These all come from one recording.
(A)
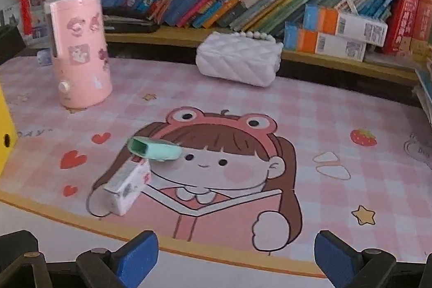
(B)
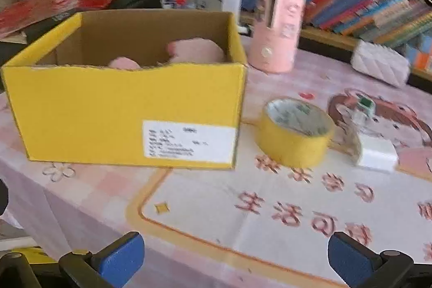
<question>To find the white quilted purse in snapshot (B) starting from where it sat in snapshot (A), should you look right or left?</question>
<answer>Right.</answer>
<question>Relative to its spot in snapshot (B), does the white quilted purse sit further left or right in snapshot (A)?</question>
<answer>Left.</answer>
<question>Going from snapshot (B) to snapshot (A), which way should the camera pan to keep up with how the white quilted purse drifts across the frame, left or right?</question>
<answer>Left.</answer>
